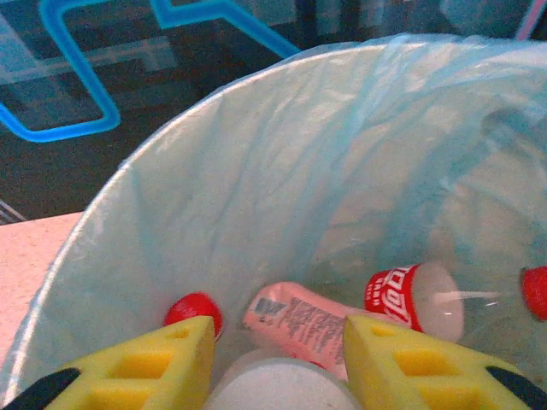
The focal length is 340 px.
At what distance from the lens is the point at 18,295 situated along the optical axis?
458mm

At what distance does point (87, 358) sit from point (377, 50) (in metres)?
0.183

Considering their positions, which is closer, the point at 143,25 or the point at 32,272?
the point at 143,25

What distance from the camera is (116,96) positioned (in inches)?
14.72

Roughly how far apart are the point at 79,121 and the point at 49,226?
21.8cm

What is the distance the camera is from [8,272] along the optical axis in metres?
0.482

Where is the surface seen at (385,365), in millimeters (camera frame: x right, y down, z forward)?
(21, 30, 64)

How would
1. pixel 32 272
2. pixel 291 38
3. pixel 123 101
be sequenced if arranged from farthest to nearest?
pixel 32 272 → pixel 123 101 → pixel 291 38

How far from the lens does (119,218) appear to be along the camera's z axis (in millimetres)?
162

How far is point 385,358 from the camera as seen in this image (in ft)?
0.217

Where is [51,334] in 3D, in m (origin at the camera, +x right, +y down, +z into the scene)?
(-0.089, 0.050, 0.132)

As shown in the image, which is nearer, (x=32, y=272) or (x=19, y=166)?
(x=19, y=166)

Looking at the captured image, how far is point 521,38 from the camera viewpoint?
365 mm

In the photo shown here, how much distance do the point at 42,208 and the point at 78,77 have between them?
265mm

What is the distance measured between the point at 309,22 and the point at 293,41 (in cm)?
2.4

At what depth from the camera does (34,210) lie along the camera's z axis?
517 mm

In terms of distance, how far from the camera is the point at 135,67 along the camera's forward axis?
13.72 inches
